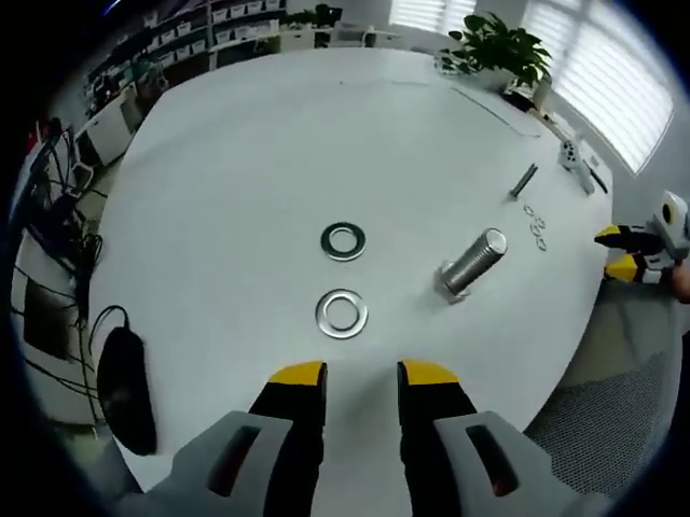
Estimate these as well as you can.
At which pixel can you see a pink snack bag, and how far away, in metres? Not in this picture.
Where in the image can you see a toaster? Not visible.
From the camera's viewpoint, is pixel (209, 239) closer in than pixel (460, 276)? No.
